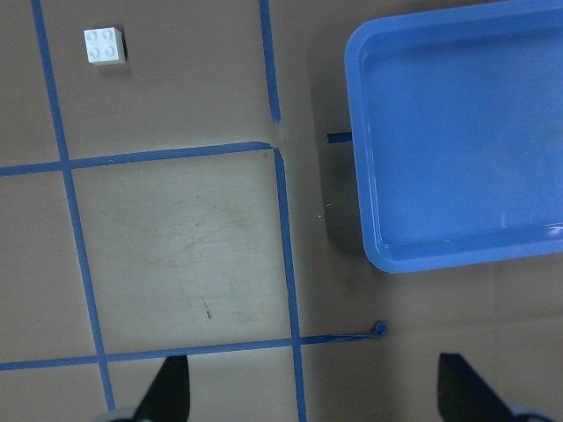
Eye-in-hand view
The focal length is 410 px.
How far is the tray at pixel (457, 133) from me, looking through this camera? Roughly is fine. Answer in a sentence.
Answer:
The range from the camera to the tray at pixel (457, 133) is 45 cm.
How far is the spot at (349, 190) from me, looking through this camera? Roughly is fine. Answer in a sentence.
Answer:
The range from the camera to the spot at (349, 190) is 46 cm.
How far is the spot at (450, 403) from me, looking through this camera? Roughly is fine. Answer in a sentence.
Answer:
The range from the camera to the spot at (450, 403) is 13 cm.
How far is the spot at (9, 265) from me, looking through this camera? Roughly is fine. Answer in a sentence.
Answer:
The range from the camera to the spot at (9, 265) is 48 cm.
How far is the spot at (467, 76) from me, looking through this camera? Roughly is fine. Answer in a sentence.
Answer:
The range from the camera to the spot at (467, 76) is 44 cm.
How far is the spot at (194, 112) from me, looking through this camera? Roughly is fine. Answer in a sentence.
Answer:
The range from the camera to the spot at (194, 112) is 45 cm.
